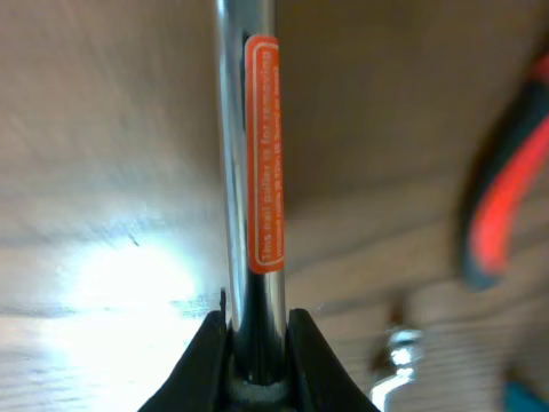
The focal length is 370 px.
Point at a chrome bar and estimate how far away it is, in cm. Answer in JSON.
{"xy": [254, 362], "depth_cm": 6.5}
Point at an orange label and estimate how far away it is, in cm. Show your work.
Location: (262, 46)
Edges: (261, 35), (266, 271)
Size in the image = √((266 - 261)² + (271 - 35)²) = 236 px
Real size ≈ 4.1 cm
Depth = focal length · real size / size in the image = 370 · 4.1 / 236 = 6.4 cm
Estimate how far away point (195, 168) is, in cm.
12.7
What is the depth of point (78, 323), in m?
0.14
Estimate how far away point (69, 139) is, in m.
0.12
